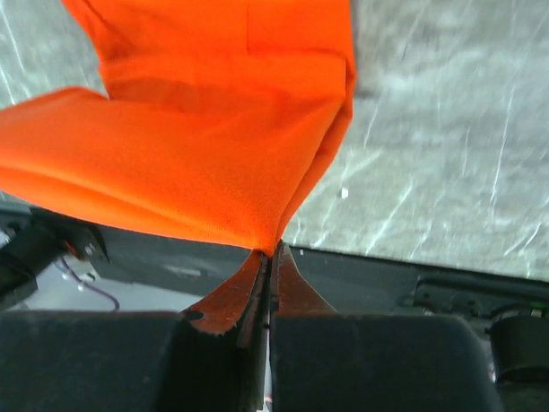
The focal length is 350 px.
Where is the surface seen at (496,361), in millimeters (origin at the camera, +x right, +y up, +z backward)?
(187, -130, -287)

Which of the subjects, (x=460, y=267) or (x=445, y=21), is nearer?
(x=445, y=21)

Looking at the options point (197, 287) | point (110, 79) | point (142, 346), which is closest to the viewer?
point (142, 346)

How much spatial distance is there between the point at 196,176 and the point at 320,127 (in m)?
0.092

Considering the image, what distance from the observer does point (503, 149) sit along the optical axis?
241 mm

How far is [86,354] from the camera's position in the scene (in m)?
0.032

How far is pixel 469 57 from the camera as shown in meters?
0.215

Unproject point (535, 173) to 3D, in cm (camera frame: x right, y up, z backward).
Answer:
(18.7, 2.3, -24.3)

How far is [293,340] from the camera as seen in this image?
32mm

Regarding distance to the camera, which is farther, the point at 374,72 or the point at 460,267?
the point at 460,267

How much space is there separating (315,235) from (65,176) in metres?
0.228

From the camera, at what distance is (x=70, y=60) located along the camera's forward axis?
1.064 feet

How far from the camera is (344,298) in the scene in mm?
393

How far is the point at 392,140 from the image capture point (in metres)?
0.266

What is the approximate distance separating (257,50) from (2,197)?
485mm

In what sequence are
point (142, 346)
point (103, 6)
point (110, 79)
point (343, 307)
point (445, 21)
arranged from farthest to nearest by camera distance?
point (343, 307), point (110, 79), point (103, 6), point (445, 21), point (142, 346)

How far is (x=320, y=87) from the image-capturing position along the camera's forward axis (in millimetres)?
243

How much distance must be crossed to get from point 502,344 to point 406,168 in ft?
0.565

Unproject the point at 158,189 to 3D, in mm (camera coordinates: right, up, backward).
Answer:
(-57, 8, -175)

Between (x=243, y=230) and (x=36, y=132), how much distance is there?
0.507 ft

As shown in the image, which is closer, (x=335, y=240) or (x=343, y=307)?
(x=335, y=240)

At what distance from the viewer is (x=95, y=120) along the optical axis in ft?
0.730

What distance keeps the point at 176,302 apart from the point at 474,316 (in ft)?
1.293
